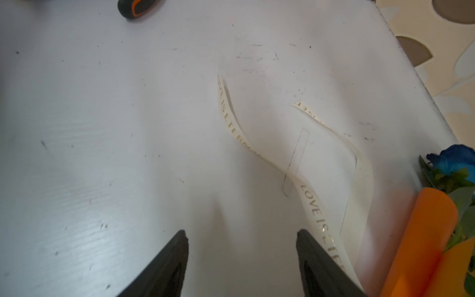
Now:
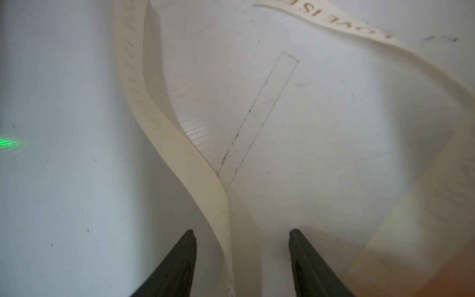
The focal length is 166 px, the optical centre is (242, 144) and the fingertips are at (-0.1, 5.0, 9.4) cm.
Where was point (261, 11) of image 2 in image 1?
[291, 108]
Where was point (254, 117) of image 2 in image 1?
[296, 156]
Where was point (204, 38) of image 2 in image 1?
[266, 112]
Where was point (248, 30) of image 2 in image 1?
[287, 115]
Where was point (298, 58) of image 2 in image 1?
[309, 132]
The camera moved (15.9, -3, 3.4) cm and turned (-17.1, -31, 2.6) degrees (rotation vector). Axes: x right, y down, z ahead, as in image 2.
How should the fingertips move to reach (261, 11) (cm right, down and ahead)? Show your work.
In image 1: (291, 108)
Lens distortion: small
Without the rotation = (291, 108) rotated by (17.1, 31, -2.6) degrees = (441, 10)
Parallax in x = 441 - 261 = 180 px
Pixels from centre = 441 - 242 = 199 px
Depth = (focal length * move right - pixels from centre * move ahead) / parallax = (166 * 15.9 - 199 * 3.4) / 180 = (2639.4 - 676.6) / 180 = 1962.8 / 180 = 10.9 cm
Right of the camera ≈ 1.2 cm
Down from the camera ≈ -8.2 cm
From the fingertips = (right, down, depth) - fingertips = (1.2, -8.2, 10.9) - (-0.1, 5.0, 9.4) = (1.3, -13.2, 1.5) cm
Between the fingers? no
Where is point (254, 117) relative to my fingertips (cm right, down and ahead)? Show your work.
In image 1: (296, 156)
Lens distortion: small
Without the rotation = (296, 156) rotated by (17.1, 31, -2.6) degrees = (438, 92)
Parallax in x = 438 - 254 = 184 px
Pixels from centre = 438 - 242 = 196 px
Depth = (focal length * move right - pixels from centre * move ahead) / parallax = (166 * 15.9 - 196 * 3.4) / 184 = (2639.4 - 666.4) / 184 = 1973 / 184 = 10.7 cm
Right of the camera = (x - centre x) * depth / focal length = (254 - 242) * 10.7 / 166 = 0.8 cm
Down from the camera = (y - centre y) * depth / focal length = (117 - 144) * 10.7 / 166 = -1.7 cm
From the fingertips = (right, down, depth) - fingertips = (0.8, -1.7, 10.7) - (-0.1, 5.0, 9.4) = (0.9, -6.7, 1.3) cm
Between the fingers? no
